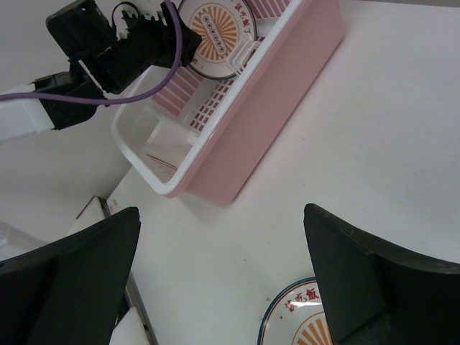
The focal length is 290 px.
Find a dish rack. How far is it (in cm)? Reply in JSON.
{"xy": [189, 136], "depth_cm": 58.6}
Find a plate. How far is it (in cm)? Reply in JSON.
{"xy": [295, 318], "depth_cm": 35.7}
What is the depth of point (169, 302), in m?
0.501
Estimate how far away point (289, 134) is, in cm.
48.6
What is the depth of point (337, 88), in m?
0.464
